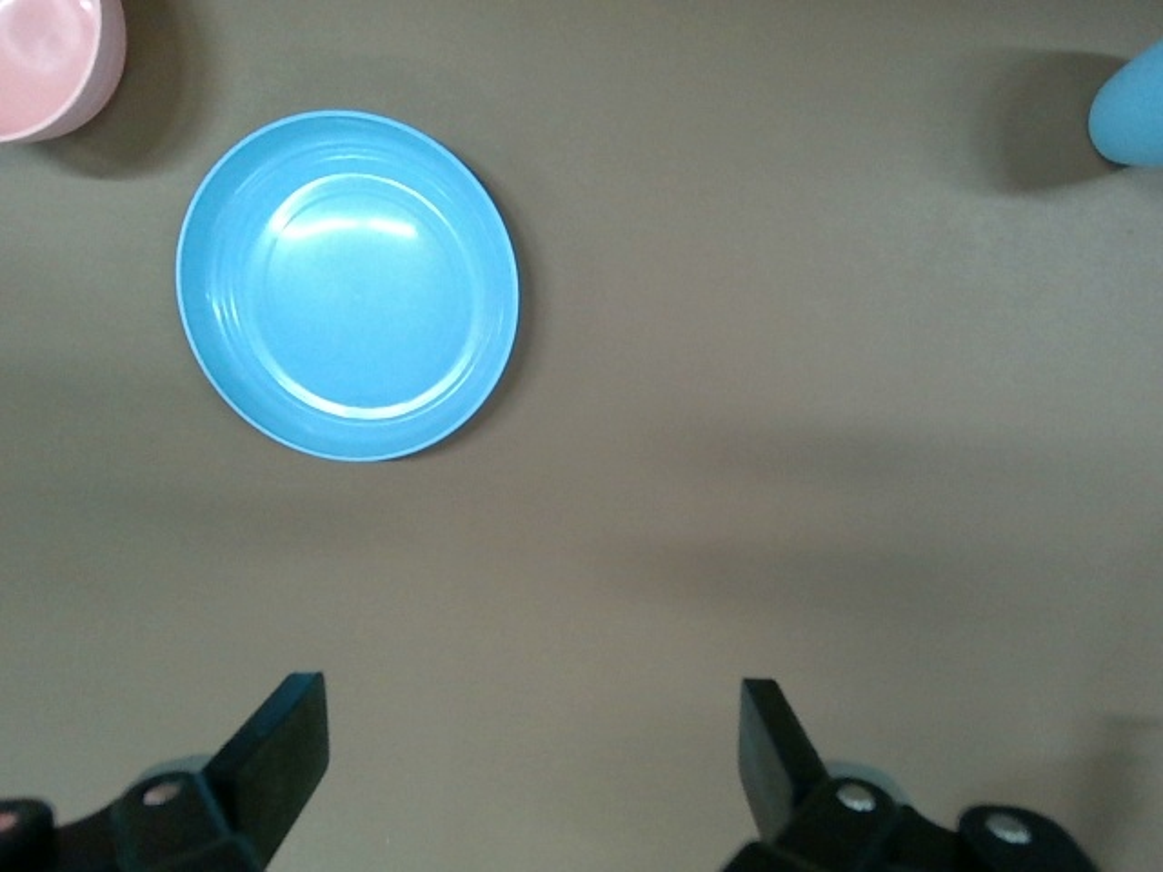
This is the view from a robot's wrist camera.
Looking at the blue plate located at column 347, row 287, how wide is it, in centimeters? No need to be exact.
roughly 20 cm
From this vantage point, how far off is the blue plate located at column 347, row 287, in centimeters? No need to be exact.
roughly 42 cm
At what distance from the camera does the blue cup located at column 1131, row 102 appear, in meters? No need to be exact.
roughly 0.37 m
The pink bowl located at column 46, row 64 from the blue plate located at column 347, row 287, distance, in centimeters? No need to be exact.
roughly 20 cm
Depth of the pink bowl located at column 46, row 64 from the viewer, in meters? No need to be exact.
roughly 0.39 m
